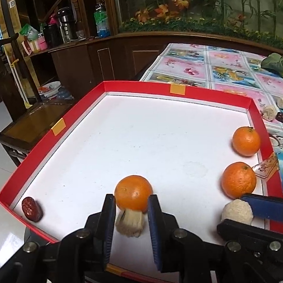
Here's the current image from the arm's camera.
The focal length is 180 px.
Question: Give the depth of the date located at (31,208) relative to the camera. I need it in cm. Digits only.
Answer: 14

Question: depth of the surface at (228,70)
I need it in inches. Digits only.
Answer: 18

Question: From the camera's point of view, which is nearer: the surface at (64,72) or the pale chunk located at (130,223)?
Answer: pale chunk located at (130,223)

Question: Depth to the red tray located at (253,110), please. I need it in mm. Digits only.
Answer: 228

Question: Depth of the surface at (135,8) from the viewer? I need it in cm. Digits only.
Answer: 119

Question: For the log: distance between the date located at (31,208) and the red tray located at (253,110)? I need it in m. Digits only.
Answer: 0.31

